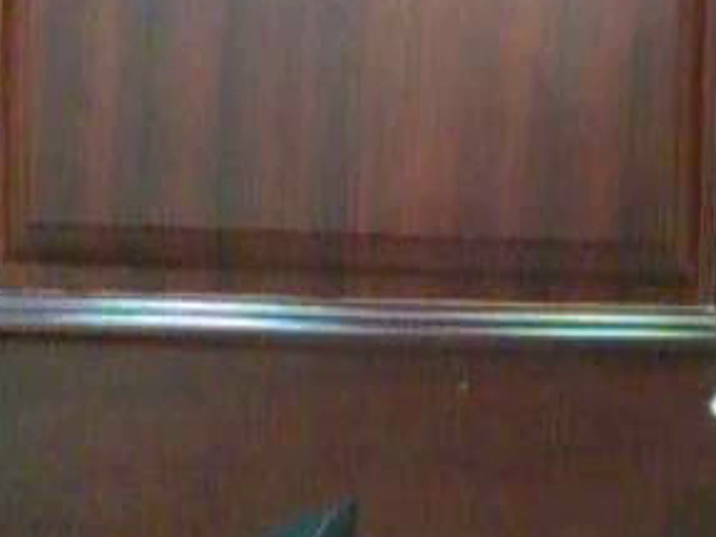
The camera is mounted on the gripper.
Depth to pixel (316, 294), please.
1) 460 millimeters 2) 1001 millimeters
1) 460 millimeters
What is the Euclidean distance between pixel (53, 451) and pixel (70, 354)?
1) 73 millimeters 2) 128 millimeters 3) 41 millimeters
3) 41 millimeters
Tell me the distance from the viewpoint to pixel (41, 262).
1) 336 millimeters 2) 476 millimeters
2) 476 millimeters
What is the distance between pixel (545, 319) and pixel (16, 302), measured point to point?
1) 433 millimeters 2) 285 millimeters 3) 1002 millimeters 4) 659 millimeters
2) 285 millimeters
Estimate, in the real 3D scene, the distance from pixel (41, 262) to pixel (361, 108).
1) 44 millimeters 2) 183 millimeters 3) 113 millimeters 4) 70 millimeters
2) 183 millimeters
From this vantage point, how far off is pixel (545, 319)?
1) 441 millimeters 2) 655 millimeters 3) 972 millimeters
1) 441 millimeters
